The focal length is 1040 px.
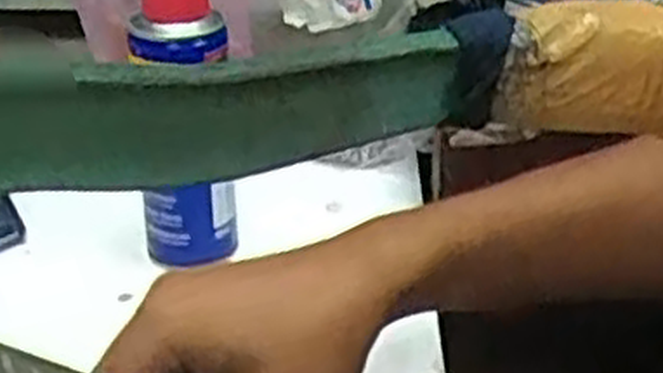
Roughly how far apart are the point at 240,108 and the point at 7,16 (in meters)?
0.60

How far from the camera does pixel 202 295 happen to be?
1.302 feet

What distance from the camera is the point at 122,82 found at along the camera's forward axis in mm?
226

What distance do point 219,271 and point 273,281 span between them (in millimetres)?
21

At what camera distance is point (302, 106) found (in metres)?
0.23

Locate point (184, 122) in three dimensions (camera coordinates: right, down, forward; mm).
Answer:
(-32, -14, 230)

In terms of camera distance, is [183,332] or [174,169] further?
[183,332]

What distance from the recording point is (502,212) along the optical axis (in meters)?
0.41

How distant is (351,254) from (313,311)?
1.13 inches

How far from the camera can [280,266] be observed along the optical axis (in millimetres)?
409

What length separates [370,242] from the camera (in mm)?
408

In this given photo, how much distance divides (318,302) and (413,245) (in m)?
0.04

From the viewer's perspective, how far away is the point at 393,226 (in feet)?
1.34

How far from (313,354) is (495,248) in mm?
87

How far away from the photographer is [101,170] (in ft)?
0.76

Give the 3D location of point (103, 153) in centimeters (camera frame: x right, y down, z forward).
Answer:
(-5.0, -0.7, 23.0)

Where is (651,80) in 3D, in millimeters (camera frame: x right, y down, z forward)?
(77, -25, 246)

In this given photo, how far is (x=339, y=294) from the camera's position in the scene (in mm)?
397

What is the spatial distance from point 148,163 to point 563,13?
10.3 cm
